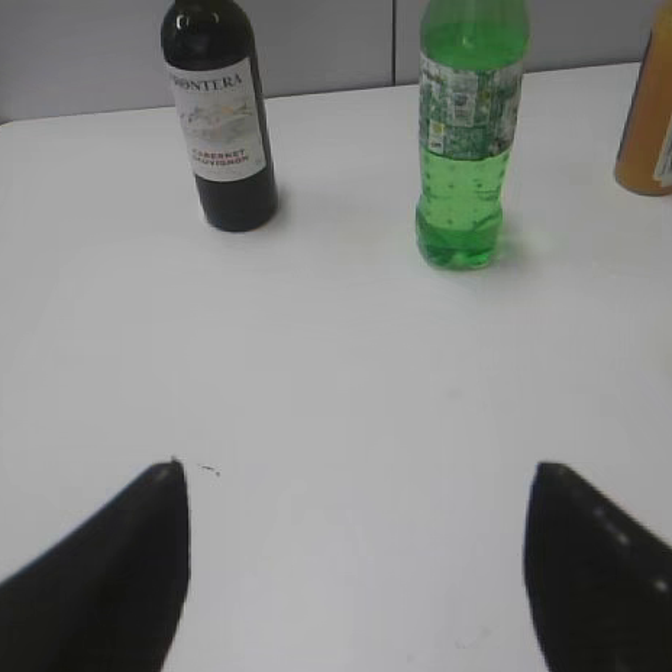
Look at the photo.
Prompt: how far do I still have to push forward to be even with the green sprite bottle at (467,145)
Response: 316 millimeters in the pointing direction.

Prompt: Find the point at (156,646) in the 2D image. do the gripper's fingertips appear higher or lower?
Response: In the 2D image, the gripper's fingertips appear higher than the point at (156,646).

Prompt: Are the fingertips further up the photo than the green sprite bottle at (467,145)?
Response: No.

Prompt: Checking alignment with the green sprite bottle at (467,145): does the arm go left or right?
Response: That's right.

